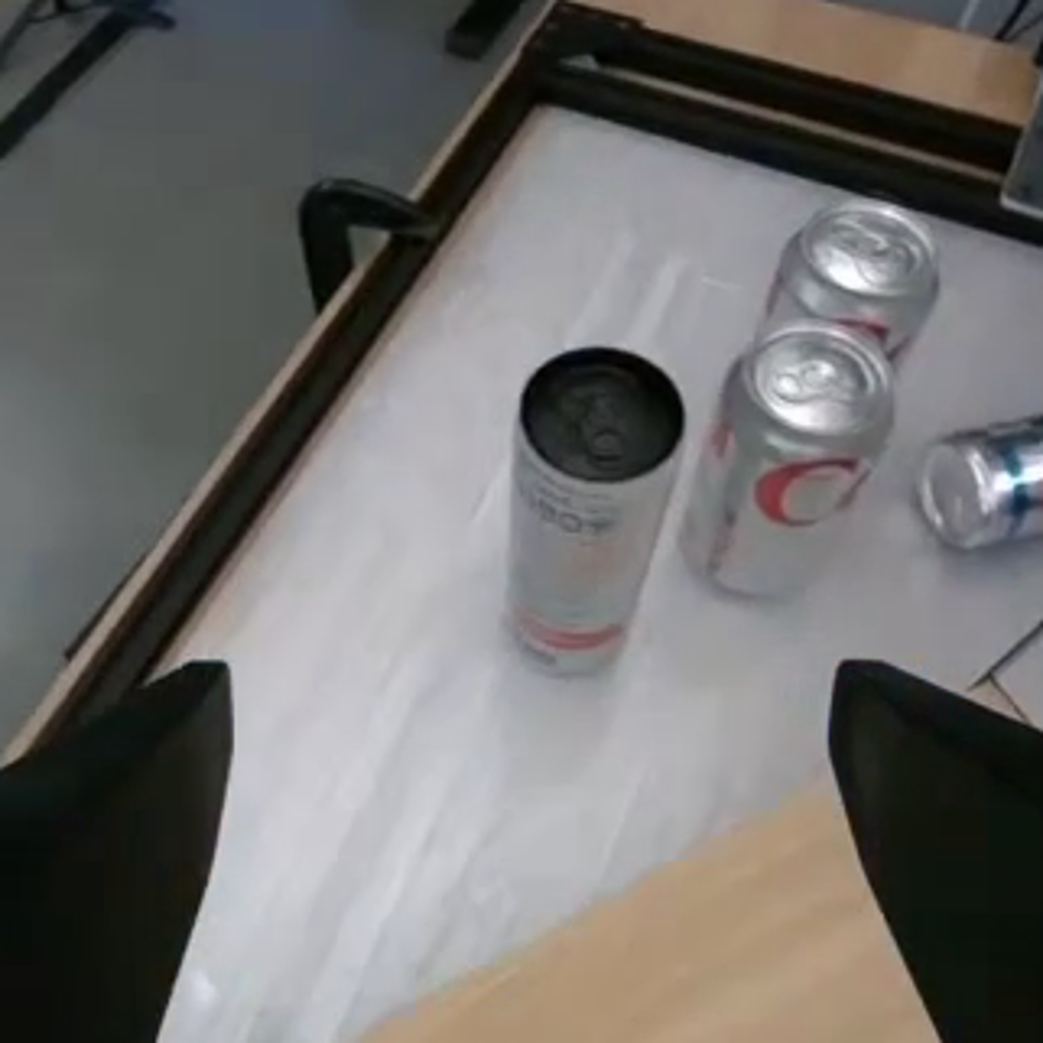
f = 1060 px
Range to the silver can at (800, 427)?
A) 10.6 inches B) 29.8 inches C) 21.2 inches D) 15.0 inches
D) 15.0 inches
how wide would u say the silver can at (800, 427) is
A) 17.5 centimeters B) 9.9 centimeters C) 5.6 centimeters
C) 5.6 centimeters
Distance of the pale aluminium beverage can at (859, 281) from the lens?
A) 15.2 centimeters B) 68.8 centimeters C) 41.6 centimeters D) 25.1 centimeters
C) 41.6 centimeters
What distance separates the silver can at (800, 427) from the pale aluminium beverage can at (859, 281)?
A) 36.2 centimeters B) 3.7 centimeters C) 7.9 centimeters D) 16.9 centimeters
C) 7.9 centimeters
